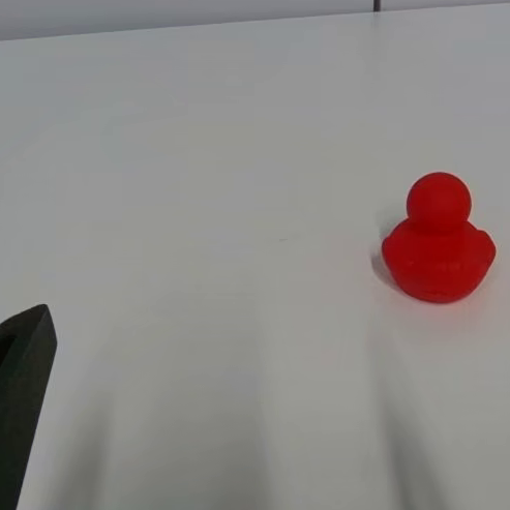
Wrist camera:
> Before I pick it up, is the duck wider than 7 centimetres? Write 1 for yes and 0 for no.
0
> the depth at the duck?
Around 27.0 centimetres
